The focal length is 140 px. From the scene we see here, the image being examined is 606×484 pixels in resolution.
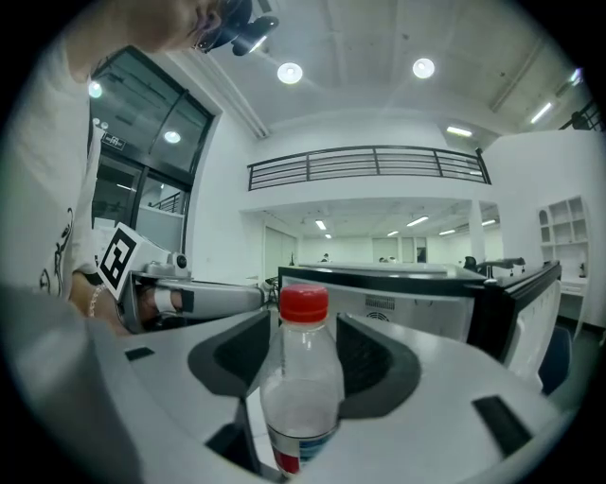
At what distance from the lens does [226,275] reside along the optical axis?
2835 millimetres

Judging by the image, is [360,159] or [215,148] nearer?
[215,148]

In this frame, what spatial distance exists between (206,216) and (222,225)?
0.440 metres

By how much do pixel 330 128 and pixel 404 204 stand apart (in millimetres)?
2763

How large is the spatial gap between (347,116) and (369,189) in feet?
7.905

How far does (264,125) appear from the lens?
3.327m

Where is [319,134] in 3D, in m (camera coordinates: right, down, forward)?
(0.357, -2.800, 3.133)

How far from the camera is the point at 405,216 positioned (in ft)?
12.634

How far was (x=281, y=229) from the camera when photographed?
561.8cm

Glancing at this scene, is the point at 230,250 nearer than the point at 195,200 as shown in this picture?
No

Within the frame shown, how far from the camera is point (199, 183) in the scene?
2150 millimetres

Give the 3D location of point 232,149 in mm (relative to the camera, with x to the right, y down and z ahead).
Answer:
(-1744, -2235, 2818)

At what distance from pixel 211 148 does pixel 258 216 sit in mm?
2206

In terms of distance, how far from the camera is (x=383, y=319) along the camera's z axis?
355mm

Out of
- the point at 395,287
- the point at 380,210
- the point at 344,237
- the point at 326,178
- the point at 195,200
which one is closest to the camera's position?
the point at 395,287

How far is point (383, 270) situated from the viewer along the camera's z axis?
0.233 m

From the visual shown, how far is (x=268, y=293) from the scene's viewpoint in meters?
4.193
